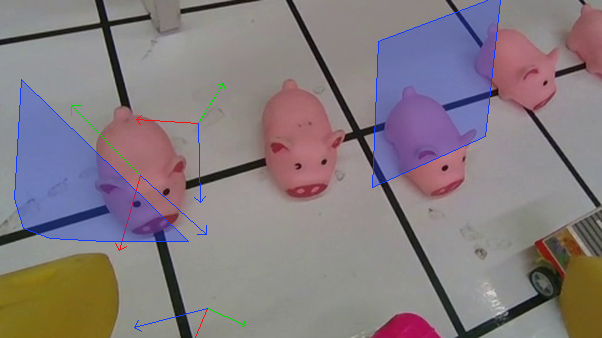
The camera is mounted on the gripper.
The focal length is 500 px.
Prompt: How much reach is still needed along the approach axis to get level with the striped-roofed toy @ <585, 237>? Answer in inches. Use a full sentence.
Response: Measured along the approach axis, the fingertips are short of the striped-roofed toy @ <585, 237> by 3.1 in.

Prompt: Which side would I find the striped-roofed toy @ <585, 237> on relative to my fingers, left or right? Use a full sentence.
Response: To reach the striped-roofed toy @ <585, 237>, the hand has to go right.

